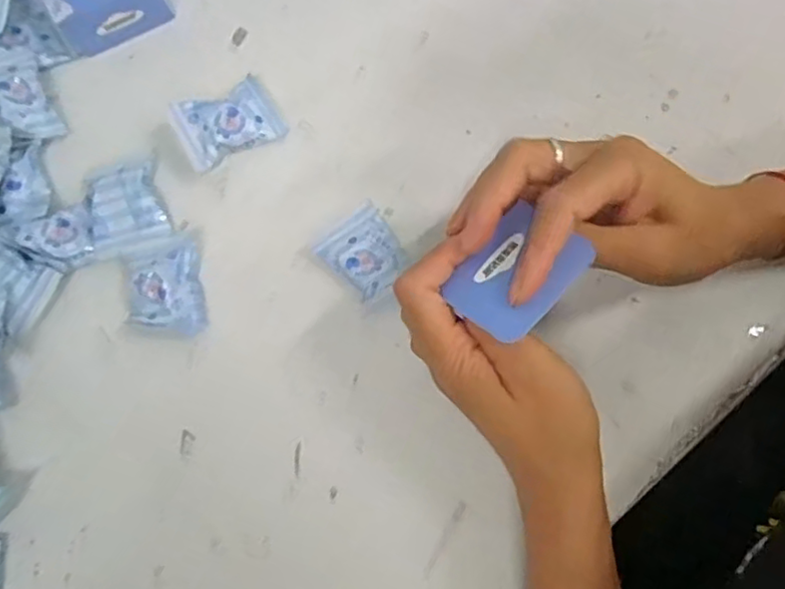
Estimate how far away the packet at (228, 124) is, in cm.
38.8
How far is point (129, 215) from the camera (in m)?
0.36
